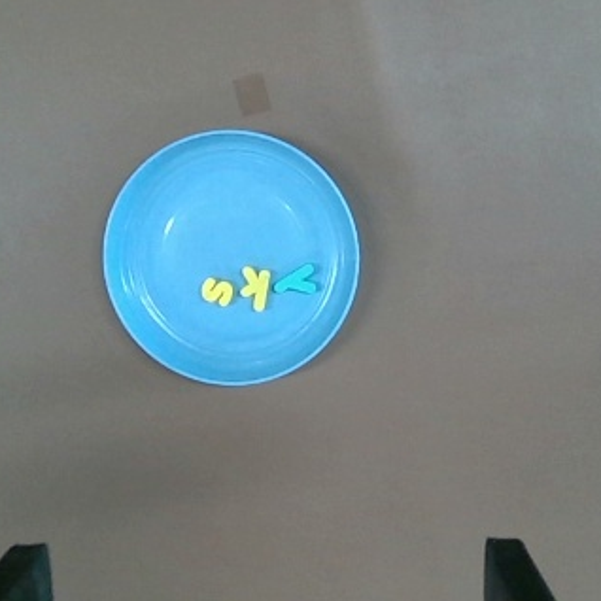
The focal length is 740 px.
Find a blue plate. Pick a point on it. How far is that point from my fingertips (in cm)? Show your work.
Where the fingertips would meet: at (271, 555), depth: about 16.4 cm
Blue plate: at (218, 214), depth: about 58.3 cm
Forward = object depth - fingertip depth = 58.3 - 16.4 = 41.9 cm
Right of the fingertips: about -6.9 cm
Down from the fingertips: about -11.3 cm
Total distance = sqrt(forward^2 + right^2 + down^2) = sqrt(41.9^2 + (-6.9)^2 + (-11.3)^2) = 43.9 cm
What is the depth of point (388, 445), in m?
0.605
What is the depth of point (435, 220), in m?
0.584
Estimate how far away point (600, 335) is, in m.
0.591
